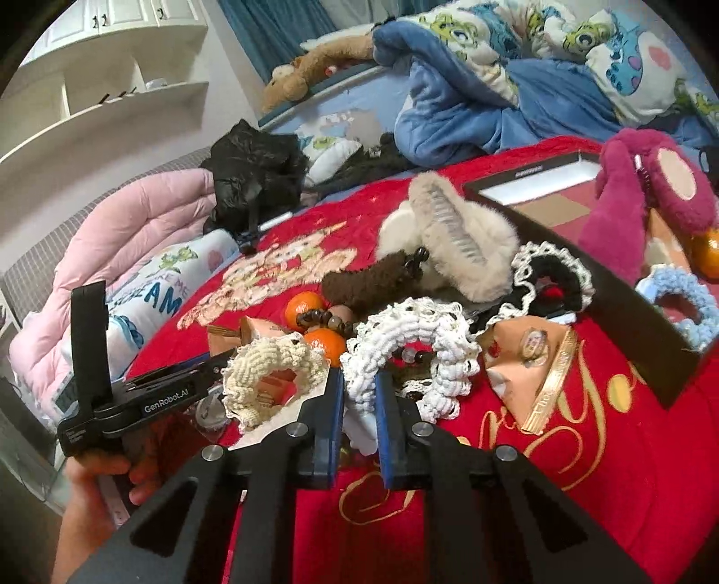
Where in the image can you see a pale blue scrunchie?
(688,306)

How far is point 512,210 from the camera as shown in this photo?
0.189m

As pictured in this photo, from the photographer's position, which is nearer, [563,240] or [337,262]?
[563,240]

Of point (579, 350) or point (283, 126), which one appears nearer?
point (579, 350)

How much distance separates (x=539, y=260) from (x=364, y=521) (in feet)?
0.517

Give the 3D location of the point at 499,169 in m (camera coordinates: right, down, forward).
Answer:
(0.276, -0.266, 0.444)

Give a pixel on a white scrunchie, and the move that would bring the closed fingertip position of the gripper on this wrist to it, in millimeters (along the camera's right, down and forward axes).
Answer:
(405, 342), offset (19, -20, -10)

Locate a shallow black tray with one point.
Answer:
[629,297]

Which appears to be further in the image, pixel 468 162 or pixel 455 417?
pixel 468 162

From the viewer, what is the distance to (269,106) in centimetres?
118.0

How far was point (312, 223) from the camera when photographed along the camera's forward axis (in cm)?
62.5

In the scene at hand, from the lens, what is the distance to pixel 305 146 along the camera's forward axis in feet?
3.774

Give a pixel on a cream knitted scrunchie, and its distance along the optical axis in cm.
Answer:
(267, 369), 13.4 cm

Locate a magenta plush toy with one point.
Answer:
(647, 189)

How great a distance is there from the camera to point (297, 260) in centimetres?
44.8

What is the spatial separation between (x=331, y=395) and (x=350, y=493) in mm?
61

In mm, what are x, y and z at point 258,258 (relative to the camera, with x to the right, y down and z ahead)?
(-216, -100, 569)

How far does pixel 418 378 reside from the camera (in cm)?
12.6

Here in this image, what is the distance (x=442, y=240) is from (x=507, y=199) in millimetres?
192

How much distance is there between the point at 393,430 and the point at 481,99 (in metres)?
0.858

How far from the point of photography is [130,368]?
0.362 metres

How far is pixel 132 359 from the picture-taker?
1.363 ft
